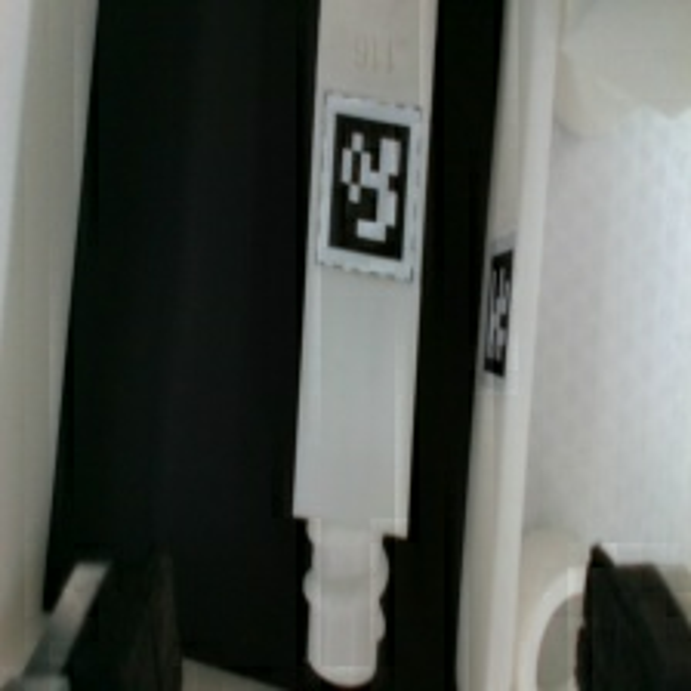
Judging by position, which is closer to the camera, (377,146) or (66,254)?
(377,146)

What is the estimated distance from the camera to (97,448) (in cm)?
15.6

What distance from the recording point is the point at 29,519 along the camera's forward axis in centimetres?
15.0

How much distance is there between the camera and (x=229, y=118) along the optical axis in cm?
15.6

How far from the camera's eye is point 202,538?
15.6cm

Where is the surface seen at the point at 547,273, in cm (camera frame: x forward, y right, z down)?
(15.2, 6.1, -1.2)

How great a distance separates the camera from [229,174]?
15.6 centimetres

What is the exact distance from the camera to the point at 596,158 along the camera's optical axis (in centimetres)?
15.2

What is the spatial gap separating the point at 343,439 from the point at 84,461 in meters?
0.09

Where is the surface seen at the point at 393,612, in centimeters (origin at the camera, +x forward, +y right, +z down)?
(15.5, 1.4, 4.9)

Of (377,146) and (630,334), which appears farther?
(630,334)

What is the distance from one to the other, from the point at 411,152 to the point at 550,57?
38 millimetres

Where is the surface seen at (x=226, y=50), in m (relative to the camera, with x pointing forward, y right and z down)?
(0.156, -0.039, -0.052)

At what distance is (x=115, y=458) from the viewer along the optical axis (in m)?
0.16

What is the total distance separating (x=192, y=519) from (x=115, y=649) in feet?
0.30

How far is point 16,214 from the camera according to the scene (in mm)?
132

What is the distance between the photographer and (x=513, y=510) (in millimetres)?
125

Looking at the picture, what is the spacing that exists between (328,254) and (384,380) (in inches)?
0.92

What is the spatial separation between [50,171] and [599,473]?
174 mm

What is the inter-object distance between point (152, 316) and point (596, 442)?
142 millimetres

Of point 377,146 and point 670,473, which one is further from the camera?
point 670,473
